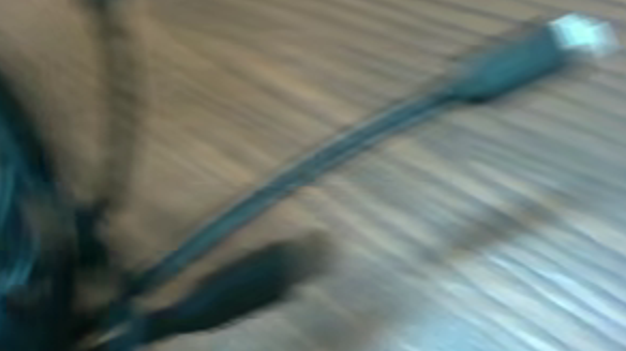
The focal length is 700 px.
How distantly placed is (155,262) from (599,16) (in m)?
0.198

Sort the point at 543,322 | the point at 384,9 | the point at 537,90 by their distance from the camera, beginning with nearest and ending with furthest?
the point at 543,322
the point at 537,90
the point at 384,9

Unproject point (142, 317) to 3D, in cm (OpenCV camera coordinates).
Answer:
(-6.7, 5.6, 27.3)

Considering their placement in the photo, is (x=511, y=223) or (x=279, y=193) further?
(x=279, y=193)

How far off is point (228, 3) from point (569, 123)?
0.154 meters

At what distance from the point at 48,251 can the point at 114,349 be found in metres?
0.048

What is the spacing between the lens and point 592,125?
0.253 meters

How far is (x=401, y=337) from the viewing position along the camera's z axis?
0.247m

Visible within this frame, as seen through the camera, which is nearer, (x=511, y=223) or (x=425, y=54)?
(x=511, y=223)

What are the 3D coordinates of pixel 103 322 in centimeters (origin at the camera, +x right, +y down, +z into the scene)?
(-8.3, 5.8, 27.6)

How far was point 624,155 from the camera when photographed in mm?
247

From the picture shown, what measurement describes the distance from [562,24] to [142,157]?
0.178 m

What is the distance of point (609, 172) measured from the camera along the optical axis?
9.69 inches

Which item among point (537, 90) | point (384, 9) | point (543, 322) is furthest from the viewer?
point (384, 9)

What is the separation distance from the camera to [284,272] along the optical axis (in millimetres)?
265

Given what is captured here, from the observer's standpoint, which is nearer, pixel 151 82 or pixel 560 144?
pixel 560 144

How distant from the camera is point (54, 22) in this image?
33.0 centimetres

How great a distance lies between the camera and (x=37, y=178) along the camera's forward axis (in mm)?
300

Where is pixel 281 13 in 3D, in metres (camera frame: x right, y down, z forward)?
(-0.013, -0.070, 0.300)

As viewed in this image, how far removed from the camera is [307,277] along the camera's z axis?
26.2 centimetres

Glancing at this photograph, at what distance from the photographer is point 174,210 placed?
28.3 cm

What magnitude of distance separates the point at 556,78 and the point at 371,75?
0.071m

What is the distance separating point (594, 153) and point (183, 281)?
0.162 metres
